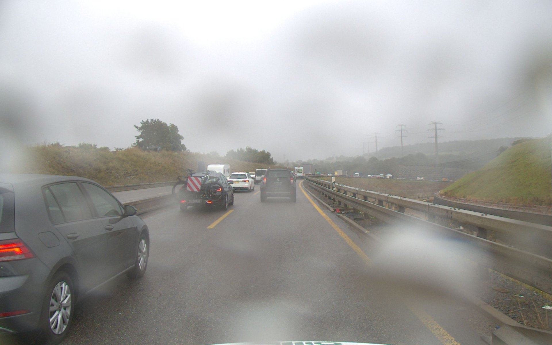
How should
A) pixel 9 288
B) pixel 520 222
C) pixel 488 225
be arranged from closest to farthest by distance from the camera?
pixel 9 288
pixel 520 222
pixel 488 225

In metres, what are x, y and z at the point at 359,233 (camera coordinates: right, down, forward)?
(1.93, 1.50, 11.36)

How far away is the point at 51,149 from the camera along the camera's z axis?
47038 mm

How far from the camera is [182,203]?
16.2m

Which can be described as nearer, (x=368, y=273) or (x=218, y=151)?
(x=368, y=273)

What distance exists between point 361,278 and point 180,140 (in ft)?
36.0

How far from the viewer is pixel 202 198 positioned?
16.4 metres

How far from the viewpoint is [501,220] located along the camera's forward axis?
573cm

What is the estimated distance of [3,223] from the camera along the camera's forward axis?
316 centimetres

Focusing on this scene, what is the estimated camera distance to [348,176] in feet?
65.9

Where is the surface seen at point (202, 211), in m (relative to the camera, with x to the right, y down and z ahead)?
(-2.75, 1.41, 16.39)

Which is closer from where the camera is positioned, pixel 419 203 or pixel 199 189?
pixel 419 203

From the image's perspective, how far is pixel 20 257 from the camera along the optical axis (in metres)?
3.29

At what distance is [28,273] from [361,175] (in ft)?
57.8

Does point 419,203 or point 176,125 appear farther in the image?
point 176,125

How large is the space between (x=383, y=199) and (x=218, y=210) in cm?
679

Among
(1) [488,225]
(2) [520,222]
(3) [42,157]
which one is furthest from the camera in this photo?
(3) [42,157]

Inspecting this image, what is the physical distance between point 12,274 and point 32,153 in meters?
44.9

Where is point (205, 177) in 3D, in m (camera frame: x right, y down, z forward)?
(-2.65, 0.26, 16.50)

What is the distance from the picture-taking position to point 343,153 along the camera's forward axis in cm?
2005

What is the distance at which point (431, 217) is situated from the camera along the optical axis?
808 cm

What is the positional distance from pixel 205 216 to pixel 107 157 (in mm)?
48530

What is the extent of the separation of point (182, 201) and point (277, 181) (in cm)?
691
